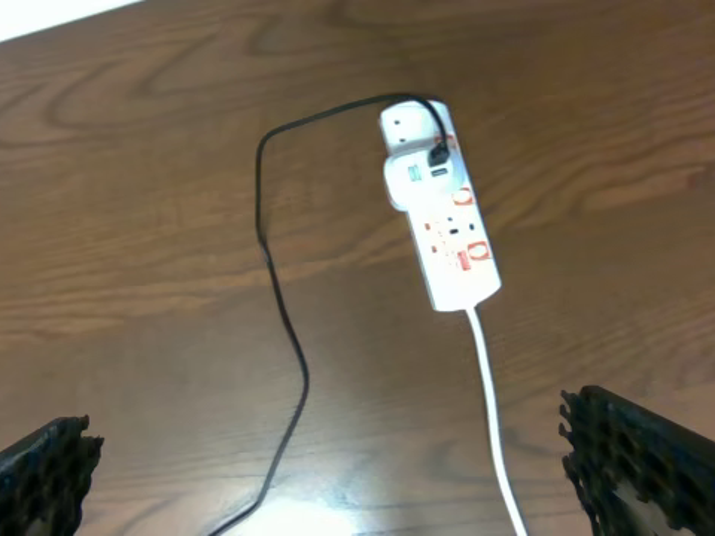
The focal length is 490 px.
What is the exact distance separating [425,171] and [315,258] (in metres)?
0.137

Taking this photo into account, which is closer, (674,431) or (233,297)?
(674,431)

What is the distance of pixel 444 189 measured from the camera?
437 millimetres

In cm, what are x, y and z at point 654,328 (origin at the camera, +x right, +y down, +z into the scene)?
(27.5, 5.6, 47.7)

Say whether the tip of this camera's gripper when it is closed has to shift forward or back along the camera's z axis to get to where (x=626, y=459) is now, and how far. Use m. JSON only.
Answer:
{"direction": "back", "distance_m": 0.018}

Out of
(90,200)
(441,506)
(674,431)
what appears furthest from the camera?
(90,200)

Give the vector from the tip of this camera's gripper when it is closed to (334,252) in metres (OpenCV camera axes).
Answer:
(-0.015, -0.050, 0.391)

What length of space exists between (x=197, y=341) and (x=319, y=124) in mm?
256

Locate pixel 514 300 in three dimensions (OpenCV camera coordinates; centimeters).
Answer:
(14.9, 3.1, 48.1)

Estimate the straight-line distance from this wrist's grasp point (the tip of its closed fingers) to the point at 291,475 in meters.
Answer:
0.407

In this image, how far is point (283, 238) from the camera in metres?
0.487

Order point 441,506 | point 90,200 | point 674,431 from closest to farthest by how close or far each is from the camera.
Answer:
point 674,431 < point 441,506 < point 90,200

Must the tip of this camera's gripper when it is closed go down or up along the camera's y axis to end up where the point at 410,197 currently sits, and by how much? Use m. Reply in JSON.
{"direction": "up", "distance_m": 0.097}

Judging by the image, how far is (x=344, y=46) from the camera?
51.0cm

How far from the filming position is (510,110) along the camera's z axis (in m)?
0.503

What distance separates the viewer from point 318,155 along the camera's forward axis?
0.497 meters

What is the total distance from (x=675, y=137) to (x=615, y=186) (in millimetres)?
76

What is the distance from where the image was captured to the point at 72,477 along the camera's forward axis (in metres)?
0.089

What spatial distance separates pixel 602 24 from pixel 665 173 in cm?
16.4

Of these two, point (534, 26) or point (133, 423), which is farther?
point (534, 26)

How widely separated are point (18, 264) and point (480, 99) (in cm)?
51.7

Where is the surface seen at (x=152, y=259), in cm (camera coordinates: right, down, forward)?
(-21.4, -0.9, 48.5)

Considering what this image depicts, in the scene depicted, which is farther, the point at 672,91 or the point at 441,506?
the point at 672,91

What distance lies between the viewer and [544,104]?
50.4cm

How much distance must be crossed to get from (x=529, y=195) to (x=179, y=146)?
0.362m

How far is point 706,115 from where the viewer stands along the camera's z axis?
19.74 inches

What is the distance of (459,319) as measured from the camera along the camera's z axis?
47.8 centimetres
